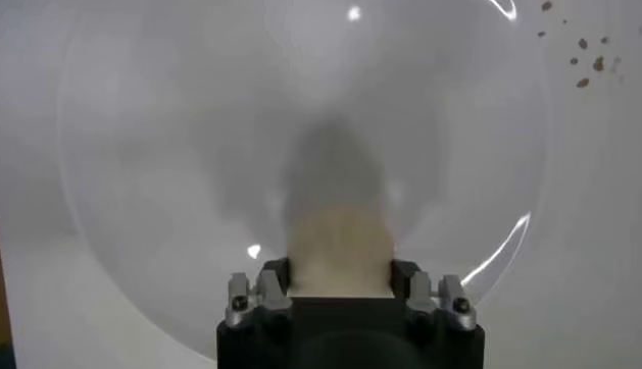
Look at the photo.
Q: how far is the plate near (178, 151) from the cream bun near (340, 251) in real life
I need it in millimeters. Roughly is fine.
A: 129 mm
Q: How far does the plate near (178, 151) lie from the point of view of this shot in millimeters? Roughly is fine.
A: 228 mm
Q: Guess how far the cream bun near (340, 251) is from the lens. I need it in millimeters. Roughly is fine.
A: 222 mm
